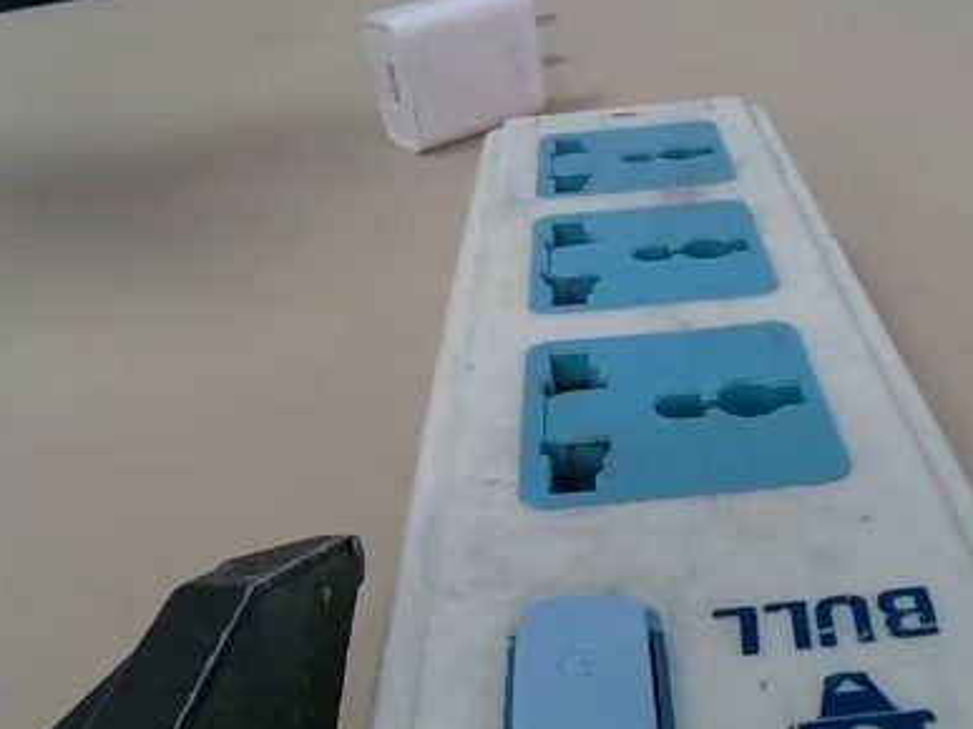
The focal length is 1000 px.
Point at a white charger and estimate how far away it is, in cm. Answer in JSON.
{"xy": [453, 54], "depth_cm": 27.7}
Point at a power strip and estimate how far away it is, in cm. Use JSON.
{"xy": [732, 720], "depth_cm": 7.3}
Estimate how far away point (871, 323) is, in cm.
12.3
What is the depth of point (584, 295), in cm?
13.8
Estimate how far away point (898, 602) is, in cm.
8.0
